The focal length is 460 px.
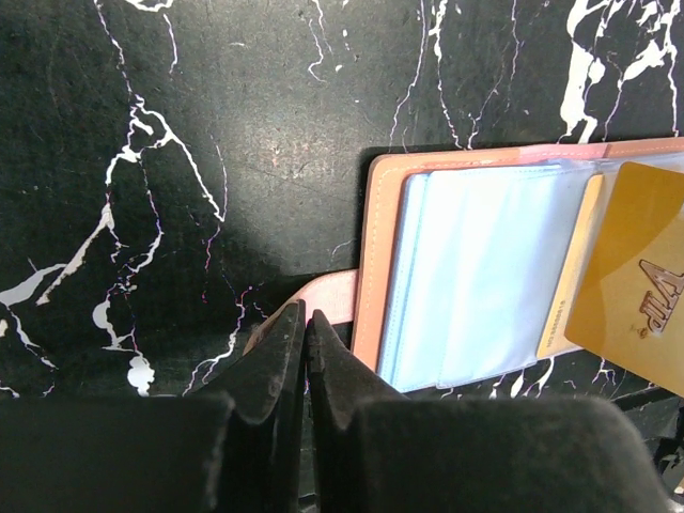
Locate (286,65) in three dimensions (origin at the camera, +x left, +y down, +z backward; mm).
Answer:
(15, -53, -128)

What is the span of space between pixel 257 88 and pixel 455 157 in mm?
72

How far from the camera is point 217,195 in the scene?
135 mm

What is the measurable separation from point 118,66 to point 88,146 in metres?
0.022

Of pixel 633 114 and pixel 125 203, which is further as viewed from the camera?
pixel 633 114

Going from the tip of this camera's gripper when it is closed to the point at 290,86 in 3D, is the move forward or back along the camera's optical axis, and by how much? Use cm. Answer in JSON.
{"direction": "back", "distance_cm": 1.8}

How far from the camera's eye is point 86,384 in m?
0.145

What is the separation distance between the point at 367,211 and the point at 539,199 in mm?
70

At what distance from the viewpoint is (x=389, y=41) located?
0.136 meters

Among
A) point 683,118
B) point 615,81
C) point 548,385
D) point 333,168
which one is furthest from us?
point 548,385

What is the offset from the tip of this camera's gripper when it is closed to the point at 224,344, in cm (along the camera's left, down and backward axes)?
(2.9, 1.2, -1.1)

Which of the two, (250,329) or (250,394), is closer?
(250,394)

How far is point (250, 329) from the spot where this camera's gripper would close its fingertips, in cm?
2.4

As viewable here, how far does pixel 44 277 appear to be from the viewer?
12.5 cm

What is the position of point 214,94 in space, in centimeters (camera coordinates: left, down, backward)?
(3.5, -4.4, -12.3)

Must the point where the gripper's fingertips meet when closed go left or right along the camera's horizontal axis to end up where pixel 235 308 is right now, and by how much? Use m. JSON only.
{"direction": "left", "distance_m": 0.024}

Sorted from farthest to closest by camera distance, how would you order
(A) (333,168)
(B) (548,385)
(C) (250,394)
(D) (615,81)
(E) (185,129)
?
(B) (548,385) > (D) (615,81) > (A) (333,168) > (E) (185,129) > (C) (250,394)

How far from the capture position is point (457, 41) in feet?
0.476

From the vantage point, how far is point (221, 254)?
0.474 ft

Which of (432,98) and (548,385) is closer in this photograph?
(432,98)

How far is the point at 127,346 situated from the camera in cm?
14.5

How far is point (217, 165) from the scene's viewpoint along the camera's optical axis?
0.132 m

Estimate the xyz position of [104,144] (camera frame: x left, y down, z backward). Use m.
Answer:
(0.063, -0.029, -0.117)

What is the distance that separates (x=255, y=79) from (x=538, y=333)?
0.164 metres

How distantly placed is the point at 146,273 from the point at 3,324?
0.043m

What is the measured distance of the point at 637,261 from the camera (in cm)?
18.2

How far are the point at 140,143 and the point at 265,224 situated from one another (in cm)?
4.4
